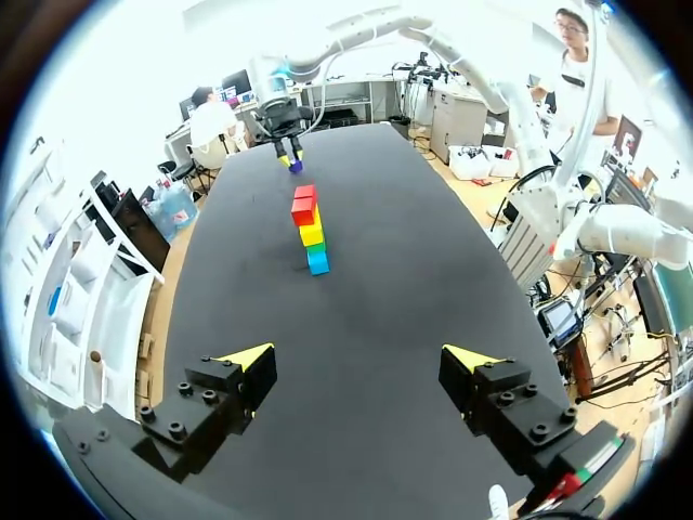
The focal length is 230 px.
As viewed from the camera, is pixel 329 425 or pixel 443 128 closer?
pixel 329 425

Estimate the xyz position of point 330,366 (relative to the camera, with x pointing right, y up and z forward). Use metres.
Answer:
(-0.037, -0.143, 0.299)

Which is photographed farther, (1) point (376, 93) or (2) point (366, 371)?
(1) point (376, 93)

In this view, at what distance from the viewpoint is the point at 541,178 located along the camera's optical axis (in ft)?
1.545

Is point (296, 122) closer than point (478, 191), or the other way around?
point (296, 122)

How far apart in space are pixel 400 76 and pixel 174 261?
9.626 feet

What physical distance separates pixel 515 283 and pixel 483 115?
2.046 meters

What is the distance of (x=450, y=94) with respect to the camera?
1.438m

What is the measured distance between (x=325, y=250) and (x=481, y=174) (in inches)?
80.58

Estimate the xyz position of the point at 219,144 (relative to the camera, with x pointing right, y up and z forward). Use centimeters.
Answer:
(-122.6, 107.4, 155.2)

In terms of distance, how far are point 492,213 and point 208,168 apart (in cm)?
261.5

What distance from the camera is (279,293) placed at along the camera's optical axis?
1.235 ft

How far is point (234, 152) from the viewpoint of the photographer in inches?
68.75

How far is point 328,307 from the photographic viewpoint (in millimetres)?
357

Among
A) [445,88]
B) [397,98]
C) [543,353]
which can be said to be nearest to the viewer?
[543,353]

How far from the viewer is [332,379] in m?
0.288

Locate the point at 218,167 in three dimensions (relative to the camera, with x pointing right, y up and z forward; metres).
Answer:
(-1.341, 0.946, 1.763)

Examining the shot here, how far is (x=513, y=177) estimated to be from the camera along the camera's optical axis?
1.874 m

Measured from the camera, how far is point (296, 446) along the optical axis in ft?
0.744

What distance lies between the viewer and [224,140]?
1549 mm

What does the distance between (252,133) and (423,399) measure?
10.583ft

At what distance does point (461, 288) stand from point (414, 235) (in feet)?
0.463

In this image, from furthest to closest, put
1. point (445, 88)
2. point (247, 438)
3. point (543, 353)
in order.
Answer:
point (445, 88)
point (543, 353)
point (247, 438)
